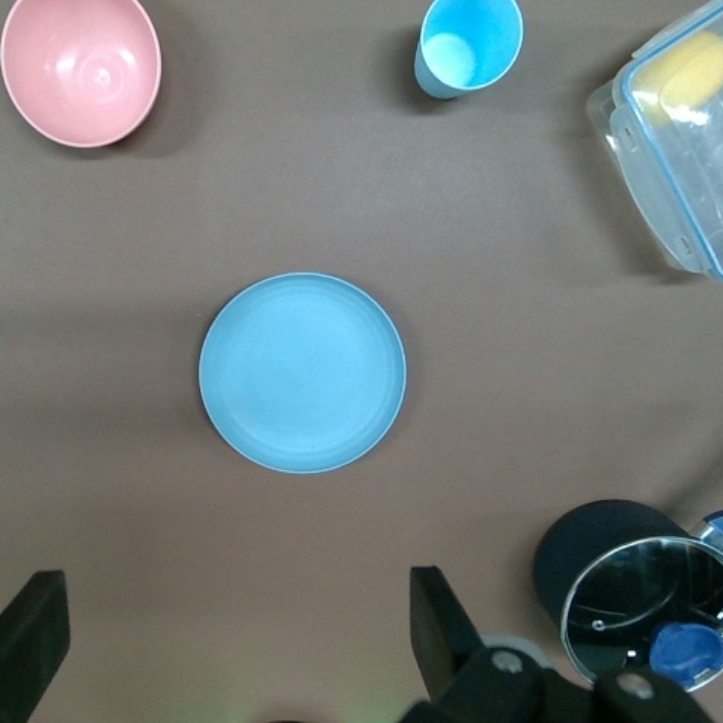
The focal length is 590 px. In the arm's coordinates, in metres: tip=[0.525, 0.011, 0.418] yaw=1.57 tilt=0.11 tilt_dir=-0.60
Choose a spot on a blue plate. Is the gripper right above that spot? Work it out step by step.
Blue plate: pixel (303, 360)
Going straight down, the gripper lands at: (290, 335)
Offset right in the picture ~ 0.013 m
Offset up in the picture ~ -0.025 m
Picture right, in the arm's axes = (cos(yaw), sin(yaw)) = (cos(1.57), sin(1.57)) = (0.001, 1.000)
Picture up, in the arm's axes = (-sin(yaw), cos(yaw)) = (-1.000, 0.001)
Move = offset right * picture right + offset up * picture up = 0.013 * (0.001, 1.000) + (-0.025) * (-1.000, 0.001) = (0.025, 0.013) m
Goal = tip + move = (0.525, 0.011) + (0.025, 0.013) = (0.550, 0.024) m
Distance to move = sqrt(0.025**2 + 0.013**2) = 0.028 m
Lined up (within 0.02 m)? 0.028 >= 0.02, so no
